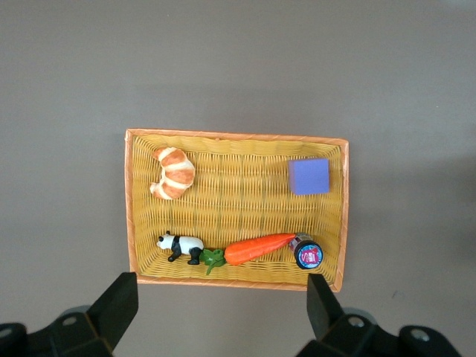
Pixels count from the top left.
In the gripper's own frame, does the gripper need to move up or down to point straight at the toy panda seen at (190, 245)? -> down
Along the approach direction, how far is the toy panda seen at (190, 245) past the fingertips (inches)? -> 15 inches
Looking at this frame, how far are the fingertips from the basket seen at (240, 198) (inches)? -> 16 inches
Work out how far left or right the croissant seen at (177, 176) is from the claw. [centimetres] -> left: 10 centimetres
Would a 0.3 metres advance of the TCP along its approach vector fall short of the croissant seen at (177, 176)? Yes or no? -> yes
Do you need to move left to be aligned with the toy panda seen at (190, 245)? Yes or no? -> yes
